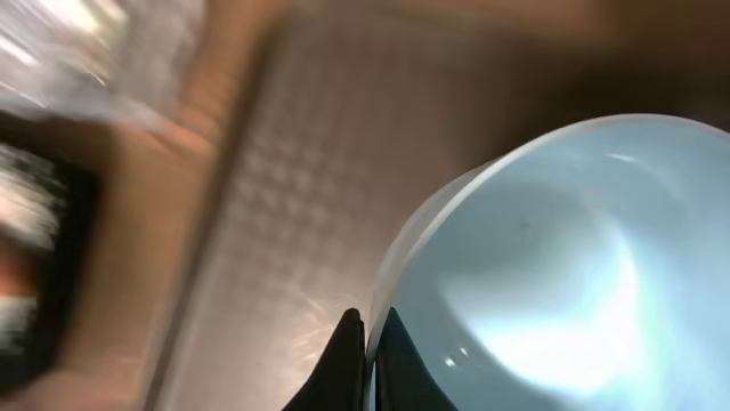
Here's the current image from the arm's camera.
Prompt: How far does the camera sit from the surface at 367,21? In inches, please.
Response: 9.2 inches.

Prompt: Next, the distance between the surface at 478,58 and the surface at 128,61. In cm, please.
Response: Around 21.9 centimetres, point to point.

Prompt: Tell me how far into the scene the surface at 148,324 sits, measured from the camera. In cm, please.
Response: About 26.8 centimetres.

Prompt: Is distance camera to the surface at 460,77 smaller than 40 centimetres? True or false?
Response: True.

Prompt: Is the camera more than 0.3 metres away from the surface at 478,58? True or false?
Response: False.

